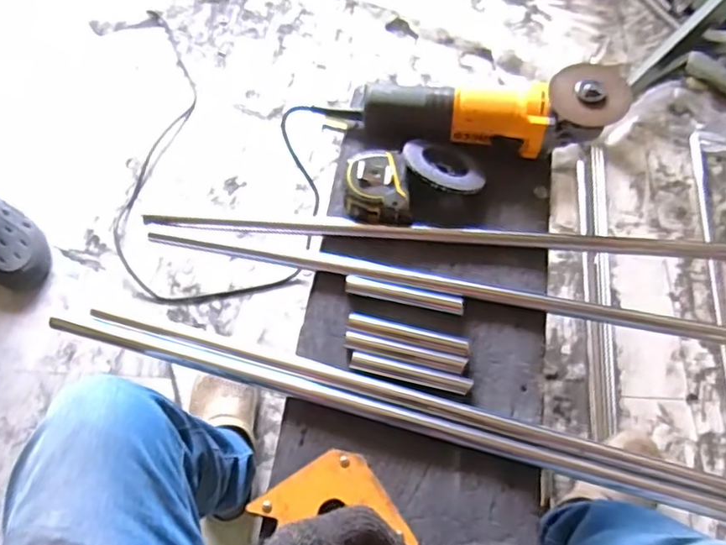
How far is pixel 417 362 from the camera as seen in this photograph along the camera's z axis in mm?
598

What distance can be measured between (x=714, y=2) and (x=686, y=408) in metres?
0.63

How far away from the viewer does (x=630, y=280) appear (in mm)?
1069

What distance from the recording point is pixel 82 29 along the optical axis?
131.9 cm

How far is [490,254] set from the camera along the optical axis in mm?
669

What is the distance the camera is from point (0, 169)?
46.68 inches

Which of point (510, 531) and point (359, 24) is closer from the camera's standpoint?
point (510, 531)

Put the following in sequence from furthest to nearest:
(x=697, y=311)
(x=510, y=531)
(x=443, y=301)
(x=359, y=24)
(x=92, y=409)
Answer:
(x=359, y=24) → (x=697, y=311) → (x=443, y=301) → (x=510, y=531) → (x=92, y=409)

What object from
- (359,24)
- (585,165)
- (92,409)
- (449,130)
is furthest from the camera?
(359,24)

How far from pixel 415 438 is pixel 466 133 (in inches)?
13.32

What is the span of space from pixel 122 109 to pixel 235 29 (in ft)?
0.99

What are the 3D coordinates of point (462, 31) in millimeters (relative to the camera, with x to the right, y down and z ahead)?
(212, -516, 1312)

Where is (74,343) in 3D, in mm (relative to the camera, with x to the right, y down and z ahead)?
(-494, 123, 1026)

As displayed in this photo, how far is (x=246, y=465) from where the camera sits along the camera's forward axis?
0.81 meters

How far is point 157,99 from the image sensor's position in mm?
1230

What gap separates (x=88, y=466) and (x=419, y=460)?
28.9 cm

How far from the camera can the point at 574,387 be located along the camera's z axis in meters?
0.99

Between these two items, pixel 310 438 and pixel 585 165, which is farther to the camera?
pixel 585 165

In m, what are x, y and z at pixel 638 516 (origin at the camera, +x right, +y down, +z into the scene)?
(0.312, 0.276, 0.678)

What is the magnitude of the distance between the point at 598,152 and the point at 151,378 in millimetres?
930

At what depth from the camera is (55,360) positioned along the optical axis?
101.8 centimetres

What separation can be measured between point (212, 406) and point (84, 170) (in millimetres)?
569

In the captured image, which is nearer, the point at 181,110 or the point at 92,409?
the point at 92,409
